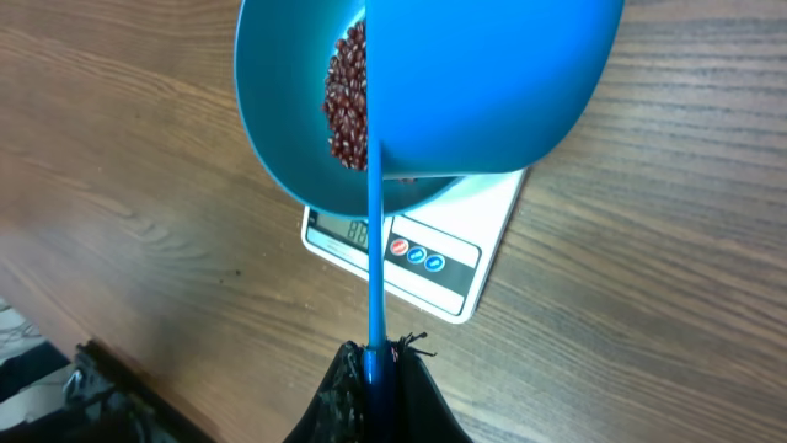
How far are the fingers' ends from the scale near (440, 239) in cm? 18.0
What's the spacing between the jaw tips and the blue bowl near (288, 35) in cm? 22.6
